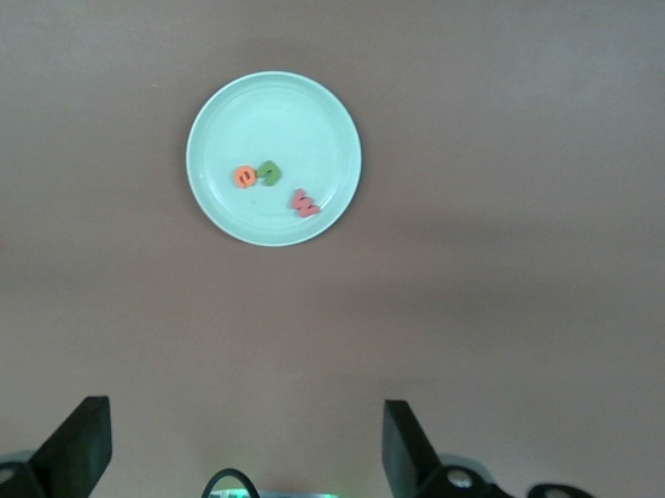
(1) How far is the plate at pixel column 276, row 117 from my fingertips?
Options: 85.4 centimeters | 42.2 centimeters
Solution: 42.2 centimeters
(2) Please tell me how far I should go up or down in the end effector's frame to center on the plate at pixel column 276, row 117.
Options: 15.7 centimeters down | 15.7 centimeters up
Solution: 15.7 centimeters up
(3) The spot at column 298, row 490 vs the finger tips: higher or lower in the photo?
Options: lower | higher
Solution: lower
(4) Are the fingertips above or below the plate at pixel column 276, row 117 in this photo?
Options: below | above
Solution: below
